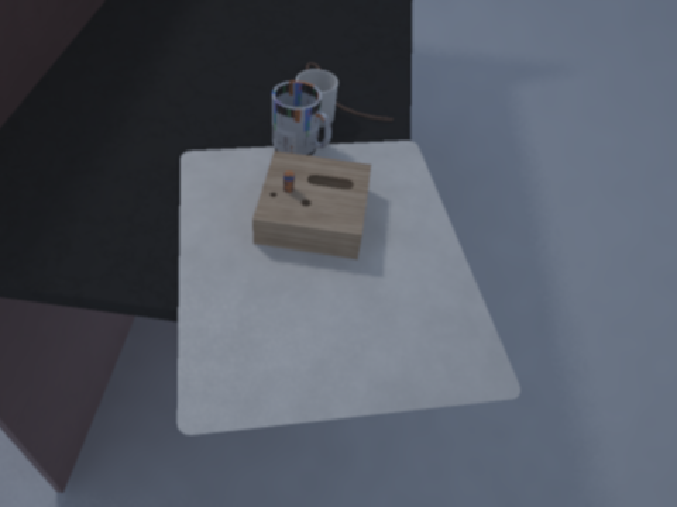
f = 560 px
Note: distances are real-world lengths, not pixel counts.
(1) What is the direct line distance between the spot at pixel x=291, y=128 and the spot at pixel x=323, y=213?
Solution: approximately 19.1 cm
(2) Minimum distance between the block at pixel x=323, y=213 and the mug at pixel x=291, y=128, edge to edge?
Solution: approximately 4.7 cm
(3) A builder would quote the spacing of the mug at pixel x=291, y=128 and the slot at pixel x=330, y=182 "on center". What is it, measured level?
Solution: approximately 16.4 cm
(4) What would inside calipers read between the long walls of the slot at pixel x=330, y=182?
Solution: approximately 2.5 cm
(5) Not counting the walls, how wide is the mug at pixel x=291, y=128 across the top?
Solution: approximately 7.4 cm
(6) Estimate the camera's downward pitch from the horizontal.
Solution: approximately 49°
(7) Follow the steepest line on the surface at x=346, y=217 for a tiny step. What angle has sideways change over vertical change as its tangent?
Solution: approximately 90°
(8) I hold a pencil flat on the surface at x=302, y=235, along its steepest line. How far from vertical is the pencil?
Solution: approximately 0°
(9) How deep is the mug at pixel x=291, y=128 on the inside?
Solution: approximately 10.3 cm
